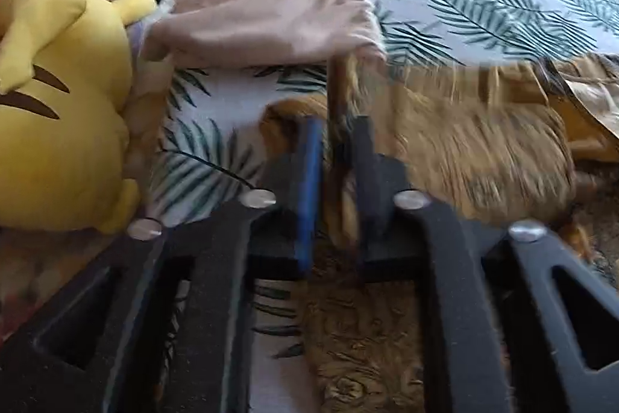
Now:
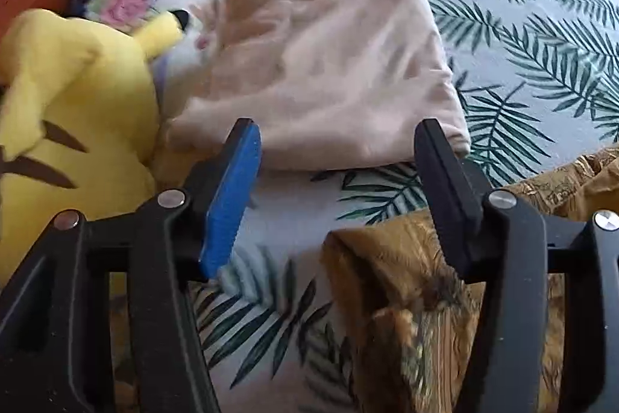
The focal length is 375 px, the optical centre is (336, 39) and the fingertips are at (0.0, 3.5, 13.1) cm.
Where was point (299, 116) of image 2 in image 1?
[246, 23]
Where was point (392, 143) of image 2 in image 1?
[318, 47]
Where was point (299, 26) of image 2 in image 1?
out of view
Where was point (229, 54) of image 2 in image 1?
out of view
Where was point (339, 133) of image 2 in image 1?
[275, 36]
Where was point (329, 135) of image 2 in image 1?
[268, 37]
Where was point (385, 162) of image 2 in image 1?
[311, 61]
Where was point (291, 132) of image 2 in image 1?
[238, 34]
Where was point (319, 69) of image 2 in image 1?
out of view
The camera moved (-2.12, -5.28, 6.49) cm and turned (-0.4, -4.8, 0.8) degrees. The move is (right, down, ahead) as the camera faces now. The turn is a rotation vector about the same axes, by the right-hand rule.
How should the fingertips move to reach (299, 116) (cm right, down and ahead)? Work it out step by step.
In image 1: (246, 23)
Lens distortion: small
Corrected for the turn = (246, 23) rotated by (0.4, 4.8, -0.8) degrees = (278, 22)
Shift in y = 22 - 116 = -94 px
Pixels from centre = 22 - 39 = -17 px
Depth = (focal length · move down - pixels from centre · move ahead) / shift = (375 · (-5.28) - (-17) · 6.49) / (-94) = (-1980 - (-110.33)) / (-94) = -1869.67 / (-94) = 19.9 cm
Right of the camera = (x - centre x) · depth / focal length = (299 - 336) · 19.9 / 375 = -2.0 cm
Down from the camera = (y - centre y) · depth / focal length = (116 - 39) · 19.9 / 375 = 4.1 cm
From the fingertips = (right, down, depth) - fingertips = (-2.0, 4.1, 19.9) - (0.0, 3.5, 13.1) = (-2.0, 0.6, 6.8) cm
Is that point where the fingertips would close? no
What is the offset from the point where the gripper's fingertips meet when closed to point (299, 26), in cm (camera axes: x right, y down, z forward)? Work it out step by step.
In image 1: out of view, so can't triangulate
Depth by eye ≈ 24.1 cm
Right of the camera = (x - centre x) · depth / focal length = (299 - 336) · 24.1 / 375 = -2.4 cm
Down from the camera = (y - centre y) · depth / focal length = (26 - 39) · 24.1 / 375 = -0.8 cm
From the fingertips = (right, down, depth) - fingertips = (-2.4, -0.8, 24.1) - (0.0, 3.5, 13.1) = (-2.4, -4.3, 11.0) cm
Is that point where the fingertips would close? no
